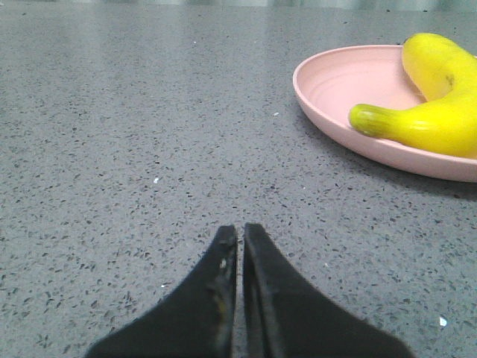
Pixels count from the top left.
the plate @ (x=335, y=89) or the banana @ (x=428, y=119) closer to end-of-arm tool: the banana
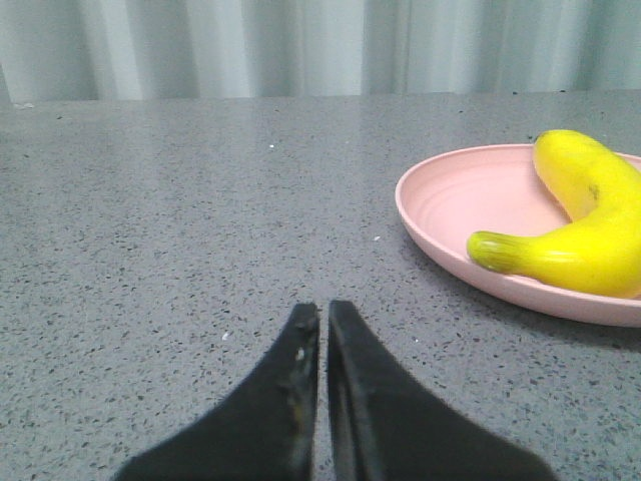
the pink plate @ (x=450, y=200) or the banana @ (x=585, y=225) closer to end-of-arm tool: the banana
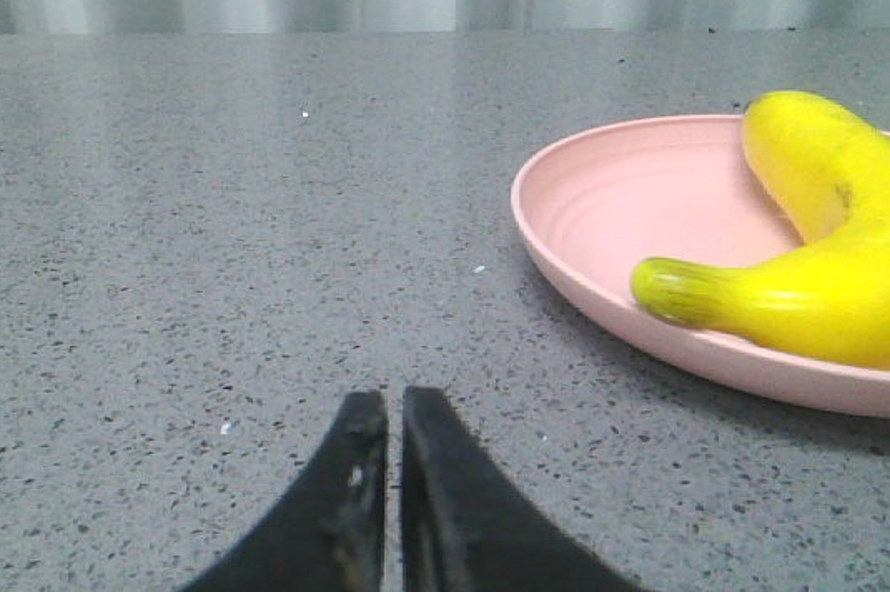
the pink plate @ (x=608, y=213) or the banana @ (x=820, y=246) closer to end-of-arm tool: the banana
